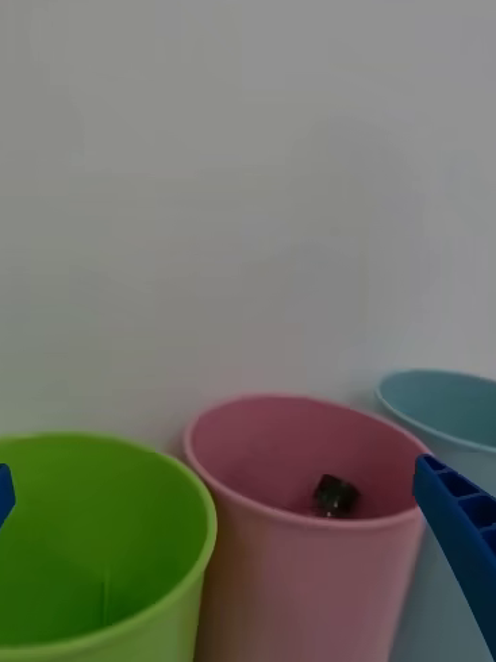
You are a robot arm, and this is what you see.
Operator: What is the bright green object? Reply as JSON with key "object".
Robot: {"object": "bin"}
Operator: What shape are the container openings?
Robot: Round
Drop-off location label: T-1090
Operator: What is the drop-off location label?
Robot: The drop-off location label is T-1090.
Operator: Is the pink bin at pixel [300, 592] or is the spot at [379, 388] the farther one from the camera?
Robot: the spot at [379, 388]
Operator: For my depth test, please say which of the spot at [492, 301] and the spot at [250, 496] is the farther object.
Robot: the spot at [492, 301]
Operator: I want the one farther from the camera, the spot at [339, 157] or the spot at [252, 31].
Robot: the spot at [339, 157]
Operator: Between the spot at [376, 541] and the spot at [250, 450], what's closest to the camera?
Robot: the spot at [376, 541]
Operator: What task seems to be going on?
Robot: Sorting objects into containers
